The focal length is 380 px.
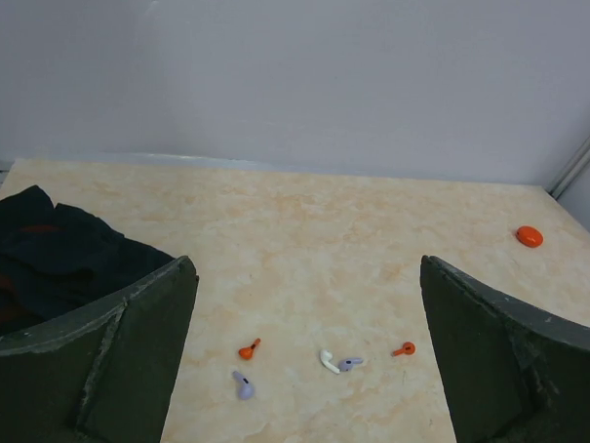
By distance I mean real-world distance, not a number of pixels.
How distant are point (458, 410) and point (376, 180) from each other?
69.5 cm

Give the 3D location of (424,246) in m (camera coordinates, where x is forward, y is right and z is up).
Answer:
(0.656, 0.226, -0.043)

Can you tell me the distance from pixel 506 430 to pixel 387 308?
468 millimetres

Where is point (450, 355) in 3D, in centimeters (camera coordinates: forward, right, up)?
(11.6, 4.8, -4.2)

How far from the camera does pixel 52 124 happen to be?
1.965 feet

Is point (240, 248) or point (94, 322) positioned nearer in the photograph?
point (94, 322)

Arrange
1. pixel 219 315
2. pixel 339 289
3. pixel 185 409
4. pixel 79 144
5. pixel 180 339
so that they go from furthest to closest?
1. pixel 79 144
2. pixel 339 289
3. pixel 219 315
4. pixel 185 409
5. pixel 180 339

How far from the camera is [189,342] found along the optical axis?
1.442 feet

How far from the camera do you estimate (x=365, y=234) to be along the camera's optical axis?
64.5 centimetres

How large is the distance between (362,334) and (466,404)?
406 millimetres

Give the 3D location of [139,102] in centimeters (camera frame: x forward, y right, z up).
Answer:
(60.3, -24.4, 18.7)

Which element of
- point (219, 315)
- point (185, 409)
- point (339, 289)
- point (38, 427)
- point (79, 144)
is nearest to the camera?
point (38, 427)

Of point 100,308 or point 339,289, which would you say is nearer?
point 100,308

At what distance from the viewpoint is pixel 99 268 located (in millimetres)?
411

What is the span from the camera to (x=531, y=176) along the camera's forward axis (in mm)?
907

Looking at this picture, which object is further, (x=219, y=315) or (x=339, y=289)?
(x=339, y=289)

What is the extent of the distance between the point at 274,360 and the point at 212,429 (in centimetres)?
9.9

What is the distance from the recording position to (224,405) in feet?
1.305

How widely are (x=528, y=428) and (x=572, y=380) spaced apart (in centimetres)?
2.0

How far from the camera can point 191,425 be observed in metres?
0.377

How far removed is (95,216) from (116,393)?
0.468m

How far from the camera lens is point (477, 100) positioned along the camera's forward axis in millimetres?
722

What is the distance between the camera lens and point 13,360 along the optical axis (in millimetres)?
59
